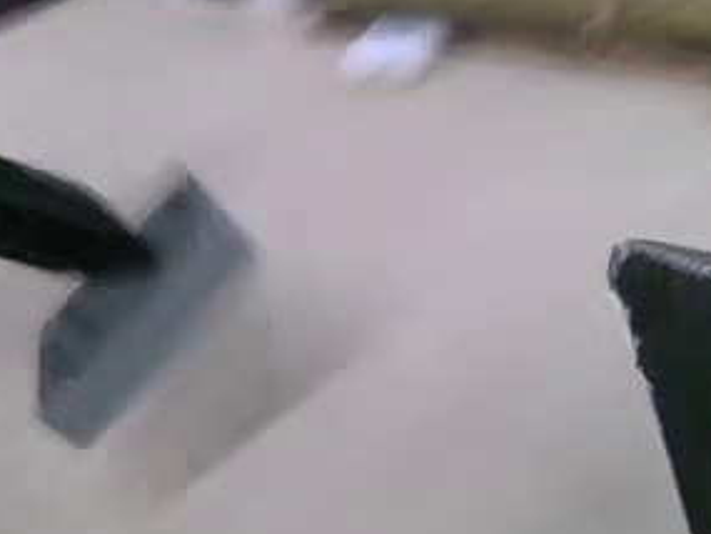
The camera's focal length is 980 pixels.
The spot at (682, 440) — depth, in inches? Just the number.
3.9
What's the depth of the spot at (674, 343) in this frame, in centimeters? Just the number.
9.9
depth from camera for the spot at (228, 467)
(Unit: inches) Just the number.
13.5
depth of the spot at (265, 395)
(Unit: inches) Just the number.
14.7
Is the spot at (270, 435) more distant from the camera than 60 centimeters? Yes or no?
no
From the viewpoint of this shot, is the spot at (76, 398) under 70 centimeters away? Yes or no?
yes
